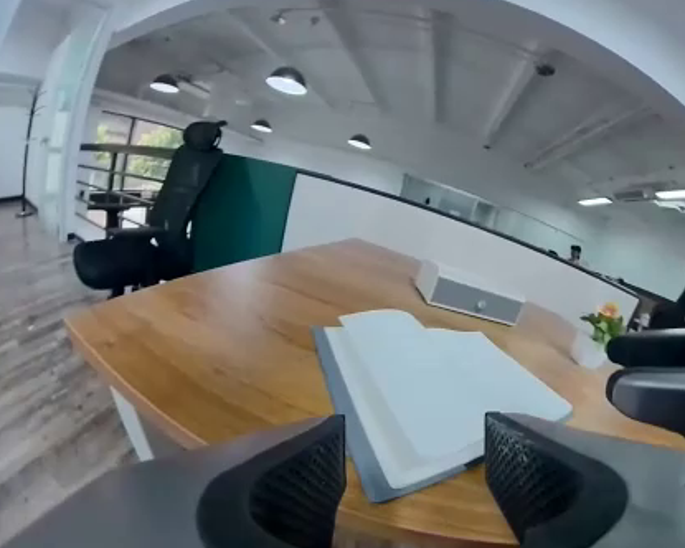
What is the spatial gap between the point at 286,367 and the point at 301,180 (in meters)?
1.10

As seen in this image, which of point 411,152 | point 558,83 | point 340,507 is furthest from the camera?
point 411,152

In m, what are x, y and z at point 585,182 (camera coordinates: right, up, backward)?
(5.301, 2.327, -3.812)

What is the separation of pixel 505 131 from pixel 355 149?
338.2 cm

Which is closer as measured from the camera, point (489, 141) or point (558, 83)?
point (558, 83)

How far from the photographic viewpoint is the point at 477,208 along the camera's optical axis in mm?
5220

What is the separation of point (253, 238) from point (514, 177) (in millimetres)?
5865

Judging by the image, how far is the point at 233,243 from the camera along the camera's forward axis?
1.40 metres

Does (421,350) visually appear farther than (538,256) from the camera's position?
No

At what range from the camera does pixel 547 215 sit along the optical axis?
4.53m

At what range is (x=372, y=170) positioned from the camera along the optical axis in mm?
5764

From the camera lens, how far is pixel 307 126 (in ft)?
19.01

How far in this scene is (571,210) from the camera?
4246 mm

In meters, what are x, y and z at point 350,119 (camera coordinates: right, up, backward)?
(0.037, 3.639, -5.549)

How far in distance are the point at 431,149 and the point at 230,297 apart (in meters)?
6.12

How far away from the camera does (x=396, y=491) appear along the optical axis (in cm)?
12.7

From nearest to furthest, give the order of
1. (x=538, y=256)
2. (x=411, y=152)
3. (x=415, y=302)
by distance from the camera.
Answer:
1. (x=415, y=302)
2. (x=538, y=256)
3. (x=411, y=152)

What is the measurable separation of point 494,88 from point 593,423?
4979 mm

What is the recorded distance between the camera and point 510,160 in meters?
4.66

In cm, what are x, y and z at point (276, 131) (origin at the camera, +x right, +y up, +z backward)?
(-175.0, 349.0, -596.9)

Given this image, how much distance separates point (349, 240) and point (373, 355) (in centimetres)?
81.3

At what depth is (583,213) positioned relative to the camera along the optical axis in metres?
4.13

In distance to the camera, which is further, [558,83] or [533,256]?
[558,83]
